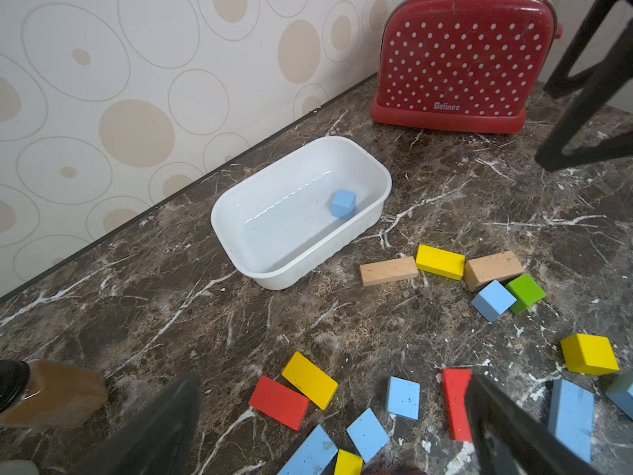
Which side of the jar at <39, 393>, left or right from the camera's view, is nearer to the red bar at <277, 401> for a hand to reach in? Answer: Right
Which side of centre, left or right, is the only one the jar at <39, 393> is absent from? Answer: Right
